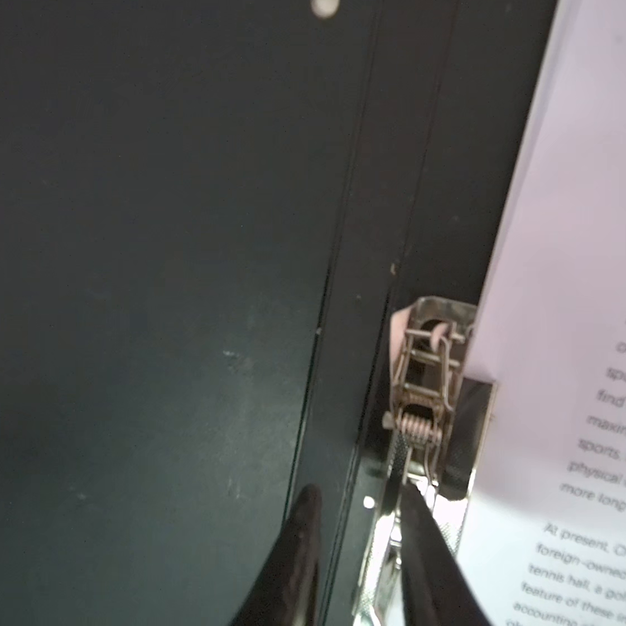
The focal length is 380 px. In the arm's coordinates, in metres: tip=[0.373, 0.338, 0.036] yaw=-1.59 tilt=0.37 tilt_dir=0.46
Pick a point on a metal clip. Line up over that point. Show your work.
Metal clip: at (423, 414)
Where the gripper would land: (366, 457)
Error right in the picture ≈ 0.017 m
Error up in the picture ≈ 0.016 m
Picture right, in the arm's axes = (cos(yaw), sin(yaw)) = (cos(-1.59), sin(-1.59)) = (-0.019, -1.000)
Picture up, in the arm's axes = (-sin(yaw), cos(yaw)) = (1.000, -0.019)
Move = error right · picture right + error up · picture up = 0.017 · (-0.019, -1.000) + 0.016 · (1.000, -0.019) = (0.016, -0.017) m
Goal = tip + move = (0.373, 0.338) + (0.016, -0.017) = (0.389, 0.321) m
Distance to move = √(0.016² + (-0.017)²) = 0.023 m
Lined up before moving (within 0.02 m)? 0.023 ≥ 0.02, so no
